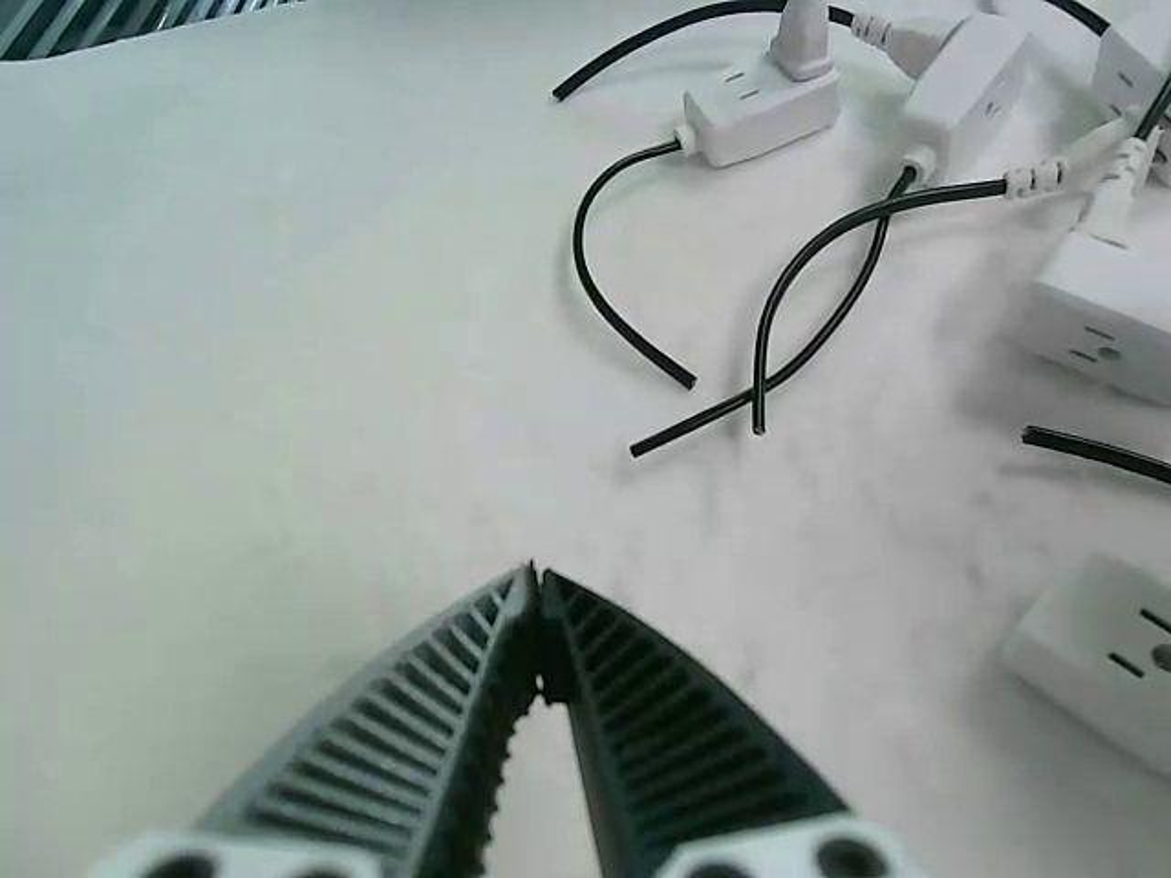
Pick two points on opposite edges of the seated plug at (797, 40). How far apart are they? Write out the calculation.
Real size ≈ 1.9 cm
Opposite edges: (770, 42), (827, 39)
Size in the image = √((827 − 770)² + (42 − 39)²) = 57 px
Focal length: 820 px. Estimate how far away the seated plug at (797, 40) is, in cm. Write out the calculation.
Distance from the camera = focal length × real size ÷ size in the image = 820 × 1.9 ÷ 57 = 27.3 cm
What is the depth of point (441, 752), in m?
0.09
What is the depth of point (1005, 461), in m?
0.21
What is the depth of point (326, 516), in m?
0.26
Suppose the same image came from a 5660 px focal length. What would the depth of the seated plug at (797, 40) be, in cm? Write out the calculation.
Distance from the camera = focal length × real size ÷ size in the image = 5660 × 1.9 ÷ 57 = 188.7 cm
